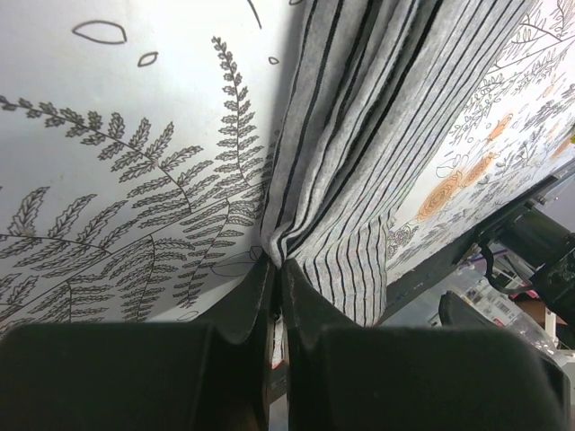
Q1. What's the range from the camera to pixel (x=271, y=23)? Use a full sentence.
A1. In this image, the depth of pixel (x=271, y=23) is roughly 8.0 centimetres.

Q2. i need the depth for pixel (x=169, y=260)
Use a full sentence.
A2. From where the picture was taken, pixel (x=169, y=260) is about 11.3 centimetres away.

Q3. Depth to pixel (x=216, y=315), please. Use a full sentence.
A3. The distance from the camera to pixel (x=216, y=315) is 8.2 centimetres.

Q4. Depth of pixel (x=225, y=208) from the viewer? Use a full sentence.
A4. Measured from the camera, pixel (x=225, y=208) is 11.3 centimetres away.

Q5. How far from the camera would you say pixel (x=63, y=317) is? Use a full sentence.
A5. Pixel (x=63, y=317) lies at roughly 10.1 centimetres from the camera.

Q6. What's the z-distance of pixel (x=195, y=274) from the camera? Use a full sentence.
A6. From the lens, pixel (x=195, y=274) is about 12.7 centimetres away.

